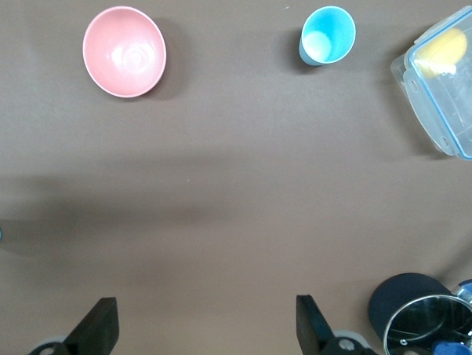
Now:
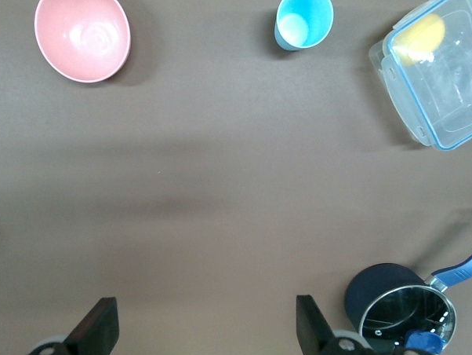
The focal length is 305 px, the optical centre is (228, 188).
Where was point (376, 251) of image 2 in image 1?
[400, 260]
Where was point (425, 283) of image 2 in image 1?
[452, 294]
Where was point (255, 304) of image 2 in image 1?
[278, 310]
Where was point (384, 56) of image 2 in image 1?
[406, 69]
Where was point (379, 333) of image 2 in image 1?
[405, 343]
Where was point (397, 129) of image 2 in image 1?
[421, 140]
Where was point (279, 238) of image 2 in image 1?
[303, 245]
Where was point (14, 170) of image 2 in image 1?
[57, 177]
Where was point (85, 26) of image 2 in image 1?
[126, 47]
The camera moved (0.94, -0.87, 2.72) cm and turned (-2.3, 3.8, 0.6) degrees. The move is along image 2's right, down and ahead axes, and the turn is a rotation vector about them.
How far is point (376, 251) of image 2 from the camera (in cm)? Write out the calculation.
In image 1: (400, 260)
Lens distortion: small
With the camera's turn undone = (400, 260) rotated by (2.3, -3.8, -0.6) degrees = (374, 243)
Parallax in y = 243 - 251 = -8 px, too small to triangulate
Depth by eye ≈ 58.1 cm
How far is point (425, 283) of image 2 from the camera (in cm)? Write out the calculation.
In image 1: (452, 294)
Lens distortion: small
With the camera's turn undone = (452, 294) rotated by (2.3, -3.8, -0.6) degrees = (421, 274)
Parallax in y = 274 - 283 = -9 px, too small to triangulate
Depth by eye ≈ 51.7 cm
